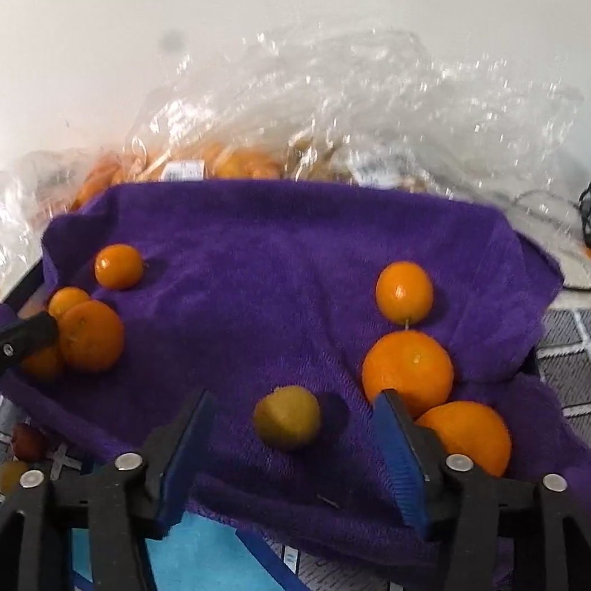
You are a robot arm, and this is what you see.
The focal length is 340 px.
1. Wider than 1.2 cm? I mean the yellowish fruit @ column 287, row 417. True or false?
True
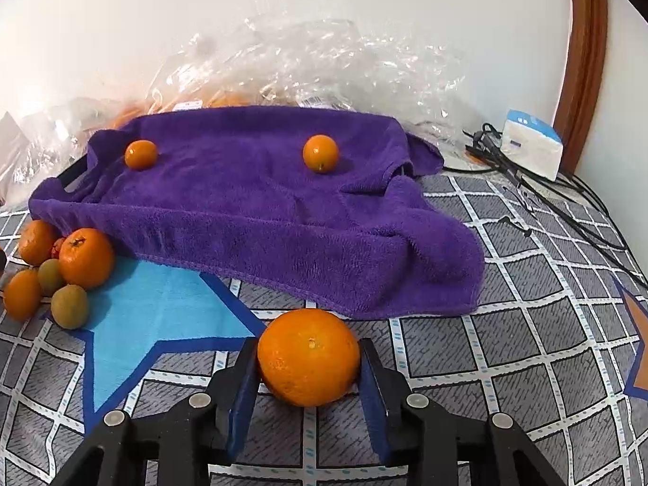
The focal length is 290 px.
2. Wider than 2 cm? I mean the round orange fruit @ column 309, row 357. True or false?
True
